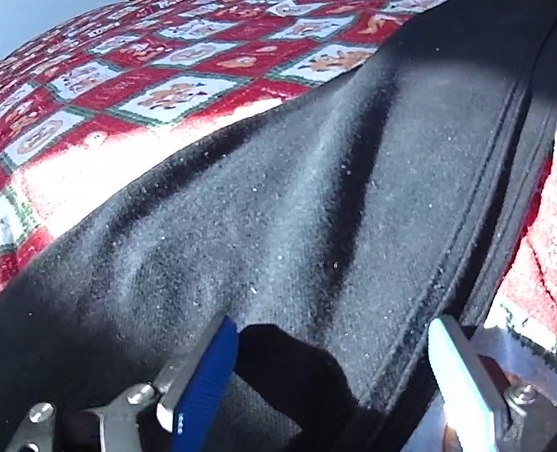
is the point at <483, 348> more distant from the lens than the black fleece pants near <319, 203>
no
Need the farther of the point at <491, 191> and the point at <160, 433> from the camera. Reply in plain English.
I'd go with the point at <491, 191>.
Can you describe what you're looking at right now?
I see a dark fabric item with a long seam lying on a red and white patterned cloth, partly in bright light, with my gripper at the bottom of the view.
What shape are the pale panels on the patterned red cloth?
Diamond-like squares
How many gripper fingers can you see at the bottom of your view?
I can see two gripper fingers.
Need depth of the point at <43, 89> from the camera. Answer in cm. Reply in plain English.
It's 40.7 cm away.
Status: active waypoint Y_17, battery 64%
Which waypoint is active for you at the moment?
Y_17
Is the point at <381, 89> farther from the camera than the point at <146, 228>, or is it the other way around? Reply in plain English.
I think the point at <381, 89>.
